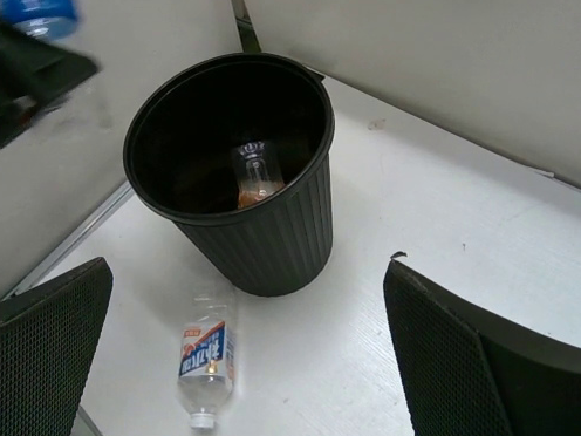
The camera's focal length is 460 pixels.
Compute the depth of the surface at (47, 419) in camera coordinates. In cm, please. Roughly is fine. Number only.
11
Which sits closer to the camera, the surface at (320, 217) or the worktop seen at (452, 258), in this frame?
surface at (320, 217)
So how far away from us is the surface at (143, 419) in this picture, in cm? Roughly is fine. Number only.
62
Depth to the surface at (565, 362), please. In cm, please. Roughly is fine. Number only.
7
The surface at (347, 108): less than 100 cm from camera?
yep
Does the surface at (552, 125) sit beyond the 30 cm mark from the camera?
yep
